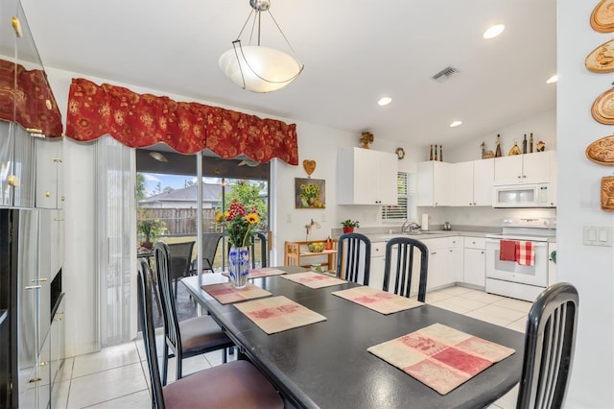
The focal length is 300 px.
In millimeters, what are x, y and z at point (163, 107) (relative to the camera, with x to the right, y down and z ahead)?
(-1428, -969, 3020)

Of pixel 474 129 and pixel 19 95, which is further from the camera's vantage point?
pixel 474 129

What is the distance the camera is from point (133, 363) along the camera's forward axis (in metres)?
2.58

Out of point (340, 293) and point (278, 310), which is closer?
point (278, 310)

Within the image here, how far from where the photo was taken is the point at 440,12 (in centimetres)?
240

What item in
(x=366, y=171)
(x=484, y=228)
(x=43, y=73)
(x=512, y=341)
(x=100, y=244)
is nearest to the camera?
(x=512, y=341)

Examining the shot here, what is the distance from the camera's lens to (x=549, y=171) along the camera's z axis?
4266 mm

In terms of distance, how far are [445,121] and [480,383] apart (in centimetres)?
441

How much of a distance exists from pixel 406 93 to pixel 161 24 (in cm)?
266

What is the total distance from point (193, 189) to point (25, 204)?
2.09 m

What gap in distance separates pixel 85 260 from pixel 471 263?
204 inches

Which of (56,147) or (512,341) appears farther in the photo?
(56,147)

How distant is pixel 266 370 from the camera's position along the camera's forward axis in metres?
1.04

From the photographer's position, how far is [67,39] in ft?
7.50

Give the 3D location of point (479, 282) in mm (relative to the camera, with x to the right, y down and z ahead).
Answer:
(2741, 1244, 4828)

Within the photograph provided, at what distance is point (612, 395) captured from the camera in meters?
1.70

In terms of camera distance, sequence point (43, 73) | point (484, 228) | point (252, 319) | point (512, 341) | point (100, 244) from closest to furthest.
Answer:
point (512, 341) → point (252, 319) → point (43, 73) → point (100, 244) → point (484, 228)

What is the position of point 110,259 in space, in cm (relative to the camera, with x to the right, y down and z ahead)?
(-182, 51, 281)

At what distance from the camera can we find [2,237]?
1.18m

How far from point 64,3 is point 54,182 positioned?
1.18 m

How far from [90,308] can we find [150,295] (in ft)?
7.18

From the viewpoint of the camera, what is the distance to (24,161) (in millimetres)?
1356

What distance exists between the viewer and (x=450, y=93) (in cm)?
375
